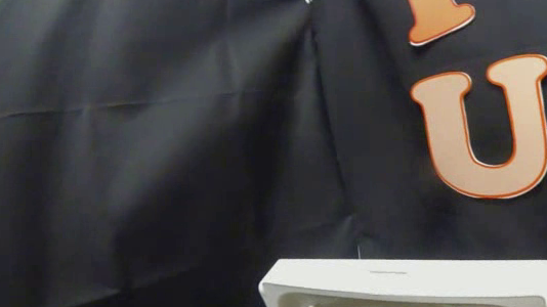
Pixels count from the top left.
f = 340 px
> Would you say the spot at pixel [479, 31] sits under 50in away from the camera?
Yes.
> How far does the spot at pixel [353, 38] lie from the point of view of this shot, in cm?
95.7cm or so.
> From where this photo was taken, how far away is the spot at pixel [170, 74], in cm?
Its depth is about 83.2cm.
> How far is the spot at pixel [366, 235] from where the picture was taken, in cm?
Close to 96.5cm.
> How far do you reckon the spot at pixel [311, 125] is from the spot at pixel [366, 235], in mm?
I get 435mm.
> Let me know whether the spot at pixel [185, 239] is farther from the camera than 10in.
Yes.
